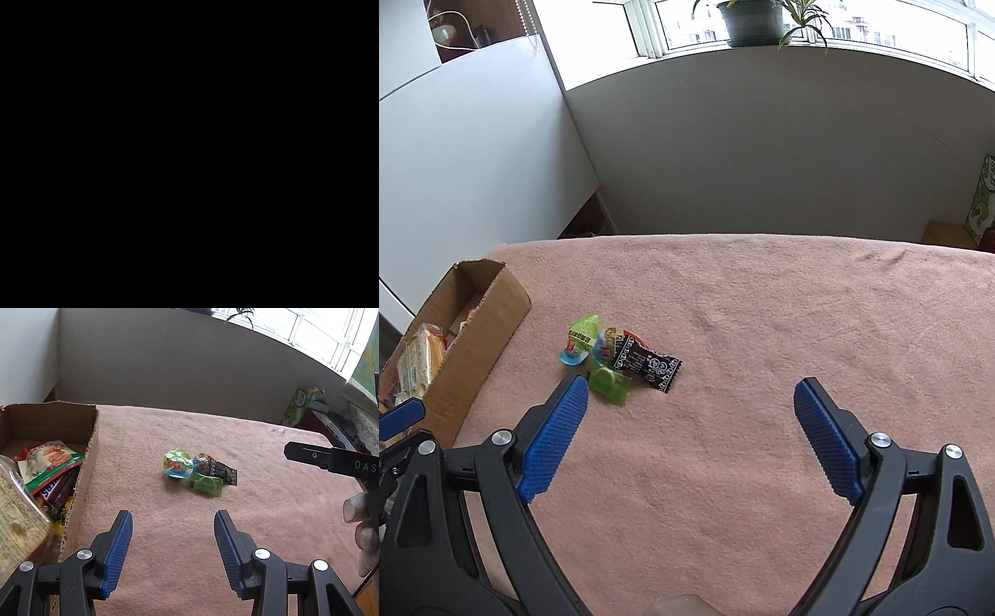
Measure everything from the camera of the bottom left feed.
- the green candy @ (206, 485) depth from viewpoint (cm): 27
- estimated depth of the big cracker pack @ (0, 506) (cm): 11
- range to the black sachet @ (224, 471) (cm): 29
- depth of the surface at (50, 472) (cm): 18
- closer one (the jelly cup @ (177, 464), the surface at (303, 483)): jelly cup @ (177, 464)
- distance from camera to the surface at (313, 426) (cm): 84
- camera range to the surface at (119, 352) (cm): 64
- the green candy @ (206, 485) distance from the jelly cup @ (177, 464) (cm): 5
